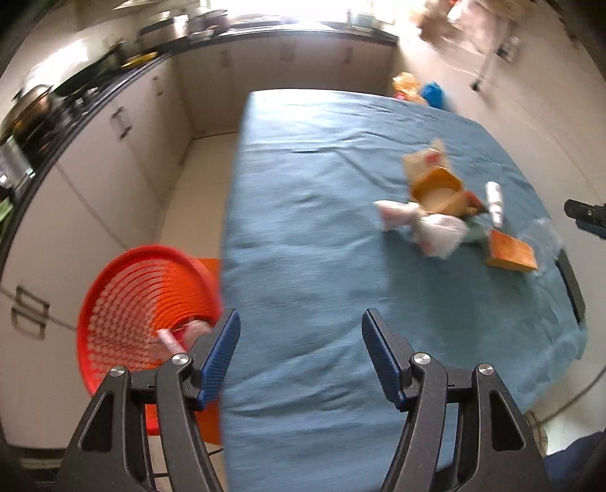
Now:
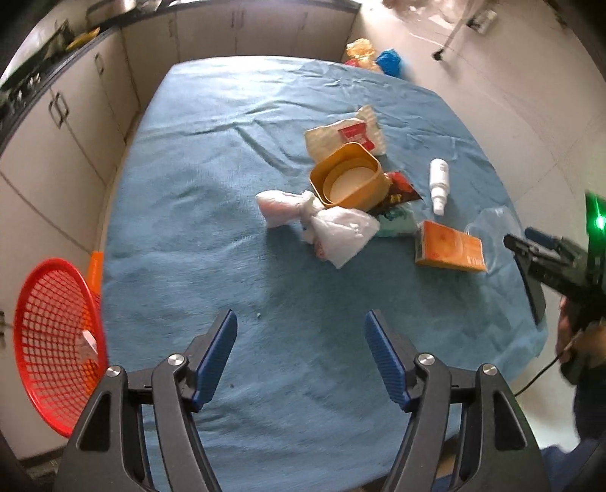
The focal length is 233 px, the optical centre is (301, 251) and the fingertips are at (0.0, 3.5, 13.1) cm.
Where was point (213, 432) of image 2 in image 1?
[338, 410]
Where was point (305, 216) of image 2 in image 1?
[415, 220]
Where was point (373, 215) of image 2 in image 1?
[463, 220]
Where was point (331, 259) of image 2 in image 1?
[437, 254]
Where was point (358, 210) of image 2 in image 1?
[454, 217]
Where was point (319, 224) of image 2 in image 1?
[427, 226]
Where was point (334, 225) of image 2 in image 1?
[439, 226]
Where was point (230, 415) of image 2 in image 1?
[358, 391]
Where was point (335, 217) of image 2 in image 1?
[438, 221]
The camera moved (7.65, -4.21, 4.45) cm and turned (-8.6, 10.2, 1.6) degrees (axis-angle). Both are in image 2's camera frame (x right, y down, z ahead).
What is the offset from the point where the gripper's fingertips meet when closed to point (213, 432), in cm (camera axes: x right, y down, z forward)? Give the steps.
Same point in image 1: (338, 410)
Lens distortion: too large to triangulate
Depth by eye ~ 14.0 cm
Right of the camera ~ -7.3 cm
Down from the camera ~ 15.0 cm
From the fingertips = (right, down, depth) - fingertips = (-7.3, 15.0, 14.0) - (0.0, 3.5, 13.1) = (-7.3, 11.5, 0.9) cm
Between the fingers? no
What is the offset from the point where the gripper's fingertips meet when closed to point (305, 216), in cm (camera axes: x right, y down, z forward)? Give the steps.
Same point in image 1: (415, 220)
Lens distortion: too large to triangulate
Depth by eye ~ 19.9 cm
Right of the camera = (x - centre x) * depth / focal length = (305 - 301) * 19.9 / 233 = 0.3 cm
Down from the camera = (y - centre y) * depth / focal length = (216 - 251) * 19.9 / 233 = -3.0 cm
From the fingertips = (right, down, depth) - fingertips = (0.3, -3.0, 19.9) - (0.0, 3.5, 13.1) = (0.3, -6.5, 6.8) cm
Between the fingers? no
